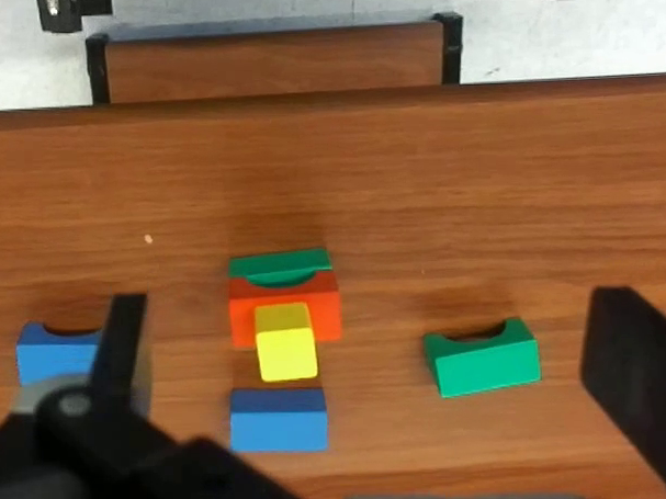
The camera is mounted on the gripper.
Relative to the camera, the yellow block at <288, 343> sits at a depth of 40.8 cm.
From where the picture was taken, the arched blue block at <54, 353> is about 46.6 cm away.
The distance from the camera to pixel <582, 32> is 117.4 cm.
Straight-line distance, the arched blue block at <54, 353> to the yellow block at <288, 343>: 15.5 cm.
Along the camera's viewing axis, pixel <126, 89> is 105.7 cm out.
In camera coordinates, pixel <330, 186> has a depth of 47.1 cm.
The scene depth at pixel <382, 249> is 48.9 cm.
In this image, the depth of pixel <422, 174> is roughly 47.4 cm.
